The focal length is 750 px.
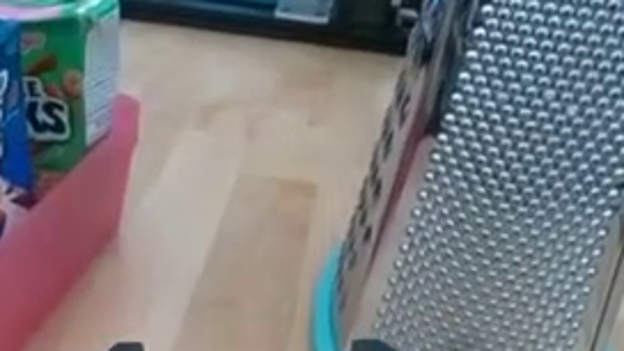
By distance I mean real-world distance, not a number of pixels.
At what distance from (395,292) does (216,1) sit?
1.724ft

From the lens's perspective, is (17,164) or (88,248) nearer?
(17,164)

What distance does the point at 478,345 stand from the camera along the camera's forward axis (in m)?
0.288

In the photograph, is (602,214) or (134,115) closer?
(602,214)

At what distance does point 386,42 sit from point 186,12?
0.187 m

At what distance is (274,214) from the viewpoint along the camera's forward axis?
422mm

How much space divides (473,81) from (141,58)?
42.0 cm

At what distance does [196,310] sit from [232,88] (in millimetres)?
284

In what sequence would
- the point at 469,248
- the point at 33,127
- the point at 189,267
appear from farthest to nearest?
the point at 189,267 > the point at 33,127 > the point at 469,248

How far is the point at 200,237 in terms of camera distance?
0.388 meters

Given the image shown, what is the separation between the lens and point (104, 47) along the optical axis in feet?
1.068

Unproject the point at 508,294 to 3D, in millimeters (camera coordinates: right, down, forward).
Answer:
(68, 43, 279)

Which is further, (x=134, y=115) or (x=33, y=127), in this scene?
(x=134, y=115)

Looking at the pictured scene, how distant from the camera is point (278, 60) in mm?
660

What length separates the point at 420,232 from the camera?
0.277 meters

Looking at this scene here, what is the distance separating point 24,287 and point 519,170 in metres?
0.182

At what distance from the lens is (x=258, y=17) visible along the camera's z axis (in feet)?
2.316

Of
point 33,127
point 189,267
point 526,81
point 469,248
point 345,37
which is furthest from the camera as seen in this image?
point 345,37

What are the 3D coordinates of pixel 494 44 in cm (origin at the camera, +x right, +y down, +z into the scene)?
(5.4, -4.0, 24.8)

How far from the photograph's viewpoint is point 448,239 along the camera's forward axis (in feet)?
0.902

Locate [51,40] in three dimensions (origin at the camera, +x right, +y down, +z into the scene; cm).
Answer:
(-11.0, -5.7, 30.4)

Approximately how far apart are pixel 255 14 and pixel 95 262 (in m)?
0.411

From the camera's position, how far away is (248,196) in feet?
1.434
